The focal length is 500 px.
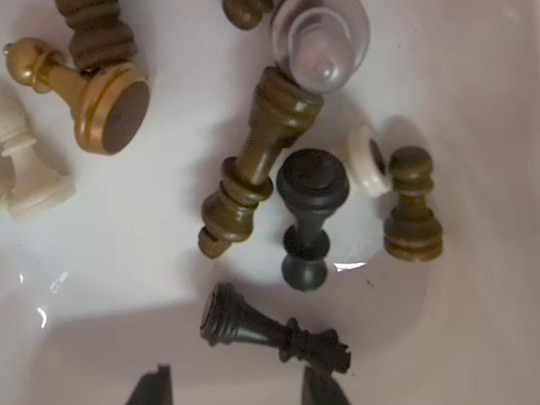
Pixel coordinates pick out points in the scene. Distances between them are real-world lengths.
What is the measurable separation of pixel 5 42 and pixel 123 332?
0.10 m

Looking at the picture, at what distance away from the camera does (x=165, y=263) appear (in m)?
0.17

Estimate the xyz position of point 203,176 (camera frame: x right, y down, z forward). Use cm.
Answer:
(-2.1, -0.8, 15.0)

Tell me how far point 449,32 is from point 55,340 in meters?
0.16

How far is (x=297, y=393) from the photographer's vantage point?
0.18m

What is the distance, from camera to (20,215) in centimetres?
15.0

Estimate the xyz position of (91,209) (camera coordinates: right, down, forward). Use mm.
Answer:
(-58, 2, 158)

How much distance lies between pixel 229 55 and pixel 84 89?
0.130ft

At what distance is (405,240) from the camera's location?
0.14 meters

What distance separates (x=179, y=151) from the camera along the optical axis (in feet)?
0.48

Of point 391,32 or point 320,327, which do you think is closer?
point 391,32

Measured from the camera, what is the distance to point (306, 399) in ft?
0.32

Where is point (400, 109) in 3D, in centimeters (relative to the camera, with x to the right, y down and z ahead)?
(3.5, -2.4, 13.7)

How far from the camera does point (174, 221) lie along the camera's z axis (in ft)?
0.52

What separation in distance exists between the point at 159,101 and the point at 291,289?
0.07 meters

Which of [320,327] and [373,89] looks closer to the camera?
[373,89]

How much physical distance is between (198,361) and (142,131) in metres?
0.08

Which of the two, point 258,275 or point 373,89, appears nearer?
point 373,89

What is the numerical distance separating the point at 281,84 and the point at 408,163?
0.135 feet

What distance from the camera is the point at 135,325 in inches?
6.99

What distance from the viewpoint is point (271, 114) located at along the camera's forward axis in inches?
5.00
